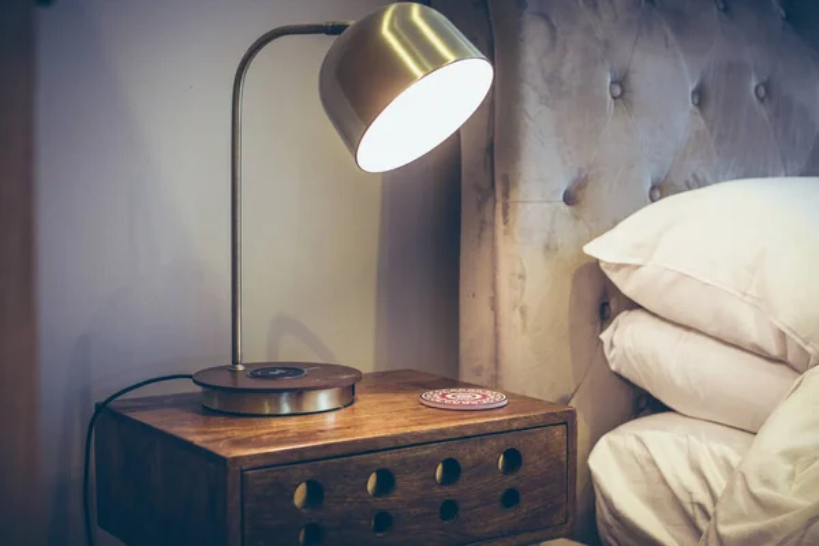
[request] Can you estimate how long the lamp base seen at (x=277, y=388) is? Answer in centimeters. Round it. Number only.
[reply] 18
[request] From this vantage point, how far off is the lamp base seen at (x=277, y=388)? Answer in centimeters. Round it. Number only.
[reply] 142
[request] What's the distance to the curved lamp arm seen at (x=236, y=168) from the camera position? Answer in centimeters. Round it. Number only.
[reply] 150
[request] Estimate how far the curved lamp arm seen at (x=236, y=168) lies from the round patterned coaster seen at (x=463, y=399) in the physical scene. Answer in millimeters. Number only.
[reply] 379
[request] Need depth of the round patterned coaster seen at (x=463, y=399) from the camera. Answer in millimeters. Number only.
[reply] 1519
